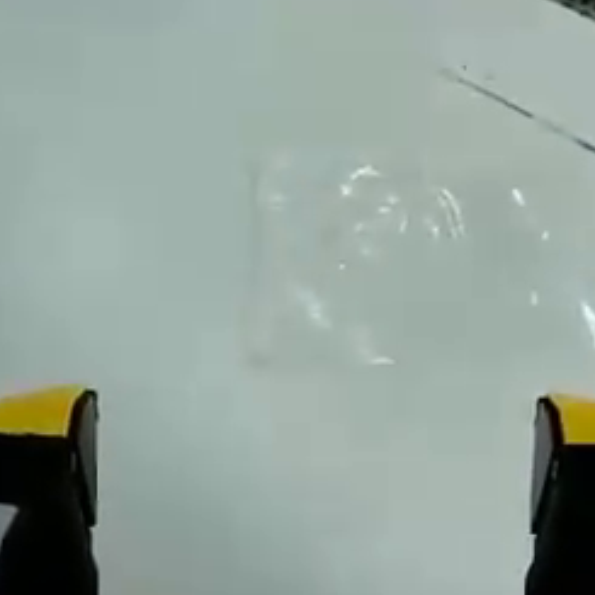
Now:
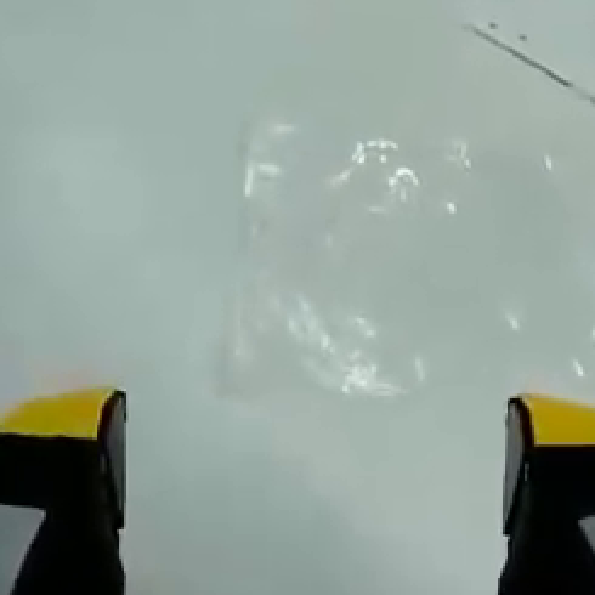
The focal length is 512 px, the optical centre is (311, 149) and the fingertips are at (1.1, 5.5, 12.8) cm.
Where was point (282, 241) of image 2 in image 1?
[291, 262]
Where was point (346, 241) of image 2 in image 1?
[345, 261]
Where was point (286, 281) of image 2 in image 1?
[297, 298]
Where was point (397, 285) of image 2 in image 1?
[391, 292]
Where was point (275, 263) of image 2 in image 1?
[286, 282]
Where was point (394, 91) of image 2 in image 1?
[379, 130]
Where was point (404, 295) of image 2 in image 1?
[397, 300]
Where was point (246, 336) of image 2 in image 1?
[264, 347]
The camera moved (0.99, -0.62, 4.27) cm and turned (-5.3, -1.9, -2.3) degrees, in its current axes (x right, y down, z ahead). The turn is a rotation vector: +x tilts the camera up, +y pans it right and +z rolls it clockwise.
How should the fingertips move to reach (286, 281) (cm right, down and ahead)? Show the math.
In image 1: (297, 298)
Lens distortion: small
With the camera's turn undone = (297, 298) rotated by (5.3, 1.9, 2.3) degrees = (309, 247)
Disparity in y = 247 - 281 = -34 px
Pixels from centre = 247 - 149 = 98 px
Depth = (focal length * move down - pixels from centre * move ahead) / disparity = (512 * (-0.62) - 98 * 4.27) / (-34) = (-317.44 - 418.46) / (-34) = -735.9 / (-34) = 21.6 cm
Right of the camera = (x - centre x) * depth / focal length = (286 - 311) * 21.6 / 512 = -1.1 cm
Down from the camera = (y - centre y) * depth / focal length = (281 - 149) * 21.6 / 512 = 5.6 cm
Offset = (right, down, depth) - fingertips = (-1.1, 5.6, 21.6) - (1.1, 5.5, 12.8) = (-2.2, 0.1, 8.8) cm
Between the fingers? no
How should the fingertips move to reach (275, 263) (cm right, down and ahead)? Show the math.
In image 1: (286, 282)
Lens distortion: small
With the camera's turn undone = (286, 282) rotated by (5.3, 1.9, 2.3) degrees = (299, 232)
Disparity in y = 232 - 263 = -31 px
Pixels from centre = 232 - 149 = 83 px
Depth = (focal length * move down - pixels from centre * move ahead) / disparity = (512 * (-0.62) - 83 * 4.27) / (-31) = (-317.44 - 354.41) / (-31) = -671.85 / (-31) = 21.7 cm
Right of the camera = (x - centre x) * depth / focal length = (275 - 311) * 21.7 / 512 = -1.5 cm
Down from the camera = (y - centre y) * depth / focal length = (263 - 149) * 21.7 / 512 = 4.8 cm
Offset = (right, down, depth) - fingertips = (-1.5, 4.8, 21.7) - (1.1, 5.5, 12.8) = (-2.6, -0.7, 8.9) cm
Between the fingers? no
